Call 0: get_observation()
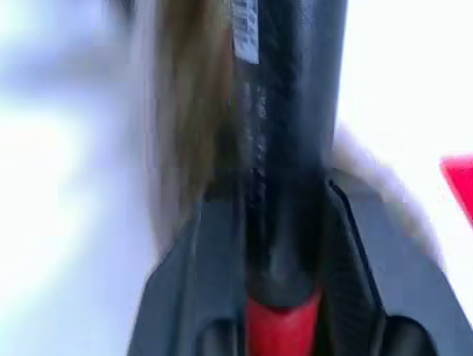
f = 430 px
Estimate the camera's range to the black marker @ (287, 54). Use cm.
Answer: Approximately 6.7 cm
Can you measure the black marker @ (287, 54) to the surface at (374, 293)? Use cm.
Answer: Approximately 3.8 cm
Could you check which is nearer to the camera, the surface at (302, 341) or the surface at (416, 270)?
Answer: The surface at (416, 270)
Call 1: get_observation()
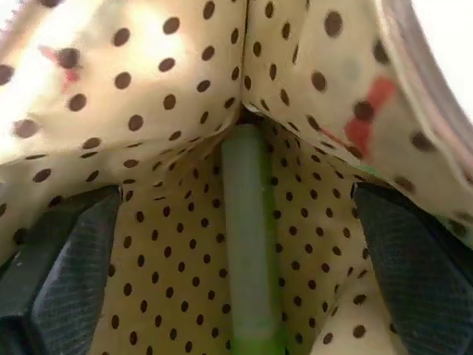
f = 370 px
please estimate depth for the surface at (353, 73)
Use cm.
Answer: Approximately 6.0 cm
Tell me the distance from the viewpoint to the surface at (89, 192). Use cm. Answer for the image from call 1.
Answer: Approximately 8.3 cm
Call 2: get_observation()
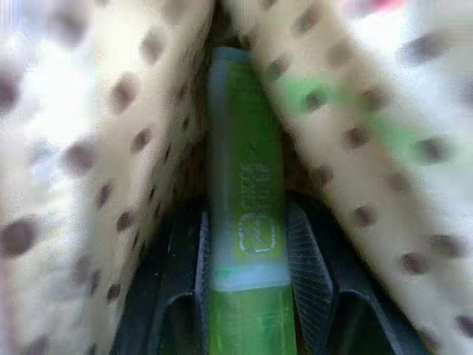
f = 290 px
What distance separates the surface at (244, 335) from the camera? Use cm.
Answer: Approximately 7.8 cm
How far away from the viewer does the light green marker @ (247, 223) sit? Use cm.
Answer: Approximately 8.2 cm
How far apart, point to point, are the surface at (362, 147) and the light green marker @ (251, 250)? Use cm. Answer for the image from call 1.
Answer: Approximately 7.1 cm
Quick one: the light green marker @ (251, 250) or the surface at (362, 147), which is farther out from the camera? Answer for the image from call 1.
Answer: The light green marker @ (251, 250)
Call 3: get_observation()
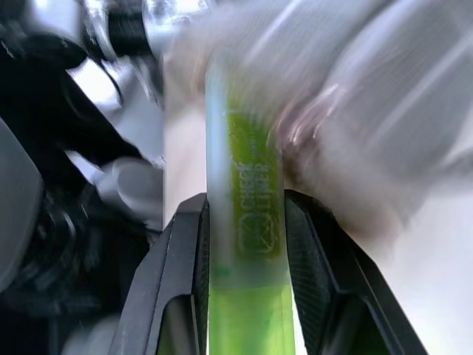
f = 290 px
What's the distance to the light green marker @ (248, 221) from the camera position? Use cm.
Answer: Approximately 8.8 cm
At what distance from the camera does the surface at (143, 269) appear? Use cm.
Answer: Approximately 6.3 cm
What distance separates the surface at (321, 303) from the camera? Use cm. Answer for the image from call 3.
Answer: Approximately 6.2 cm
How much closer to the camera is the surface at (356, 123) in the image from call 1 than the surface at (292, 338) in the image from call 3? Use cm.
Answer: 2.5 cm
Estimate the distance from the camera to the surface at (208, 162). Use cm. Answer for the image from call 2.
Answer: Approximately 8.3 cm
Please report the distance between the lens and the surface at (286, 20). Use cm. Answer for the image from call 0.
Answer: Approximately 6.4 cm
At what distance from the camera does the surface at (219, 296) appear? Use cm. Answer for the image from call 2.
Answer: Approximately 7.8 cm
